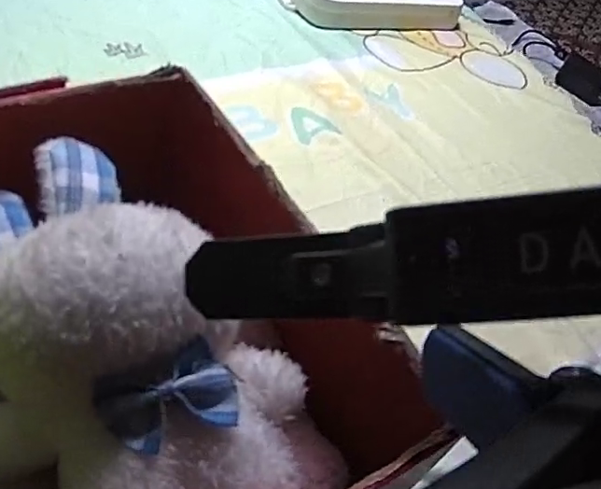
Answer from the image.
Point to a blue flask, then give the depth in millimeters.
not in the image
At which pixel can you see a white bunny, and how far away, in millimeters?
(92, 286), 172 millimetres
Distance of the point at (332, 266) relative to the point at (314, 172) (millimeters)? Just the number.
337
